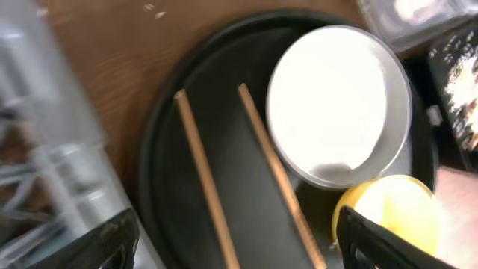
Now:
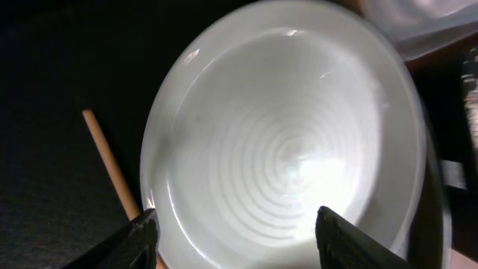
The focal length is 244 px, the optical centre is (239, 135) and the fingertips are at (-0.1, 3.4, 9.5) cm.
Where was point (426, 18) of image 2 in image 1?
[408, 25]
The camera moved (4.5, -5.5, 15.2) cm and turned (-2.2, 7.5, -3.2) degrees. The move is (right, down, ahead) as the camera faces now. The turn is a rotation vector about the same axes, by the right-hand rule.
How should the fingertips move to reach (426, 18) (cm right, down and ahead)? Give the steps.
Match in image 1: (408, 25)
Lens distortion: small
With the camera's turn undone = (408, 25) rotated by (2.2, -7.5, 3.2) degrees = (372, 31)
Disparity in x = 372 − 426 = -54 px
Pixels from centre = 372 − 239 = 133 px
Depth = (focal length × move right − pixels from centre × move ahead) ÷ disparity = (244 × 4.5 − 133 × 15.2) ÷ (-54) = (1098 − 2021.6) ÷ (-54) = -923.6 ÷ (-54) = 17.1 cm
Right of the camera ≈ 13.3 cm
Down from the camera ≈ -8.3 cm
Offset = (right, down, depth) − fingertips = (13.3, -8.3, 17.1) − (-0.1, 3.4, 9.5) = (13.4, -11.7, 7.6) cm
Between the fingers? no
